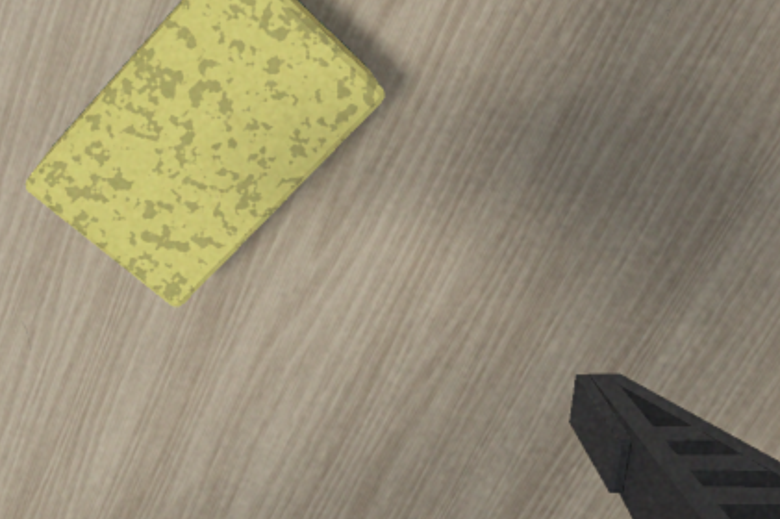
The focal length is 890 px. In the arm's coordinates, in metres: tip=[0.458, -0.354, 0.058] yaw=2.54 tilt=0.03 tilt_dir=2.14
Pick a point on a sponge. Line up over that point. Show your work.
Sponge: pixel (206, 128)
Where the gripper would land: (253, 121)
Error right in the image ~ -0.014 m
Error up in the image ~ -0.002 m
Image right, in the arm's axes = (cos(yaw), sin(yaw)) = (cos(2.54), sin(2.54)) = (-0.824, 0.566)
Image up, in the arm's axes = (-sin(yaw), cos(yaw)) = (-0.566, -0.824)
Move = error right * image right + error up * image up = -0.014 * (-0.824, 0.566) + (-0.002) * (-0.566, -0.824) = (0.013, -0.006) m
Target = tip + move = (0.458, -0.354) + (0.013, -0.006) = (0.471, -0.360) m
Length of the move = sqrt(0.013**2 + (-0.006)**2) = 0.014 m
Lined up before the move (within 0.02 m)? 0.014 < 0.02, so yes
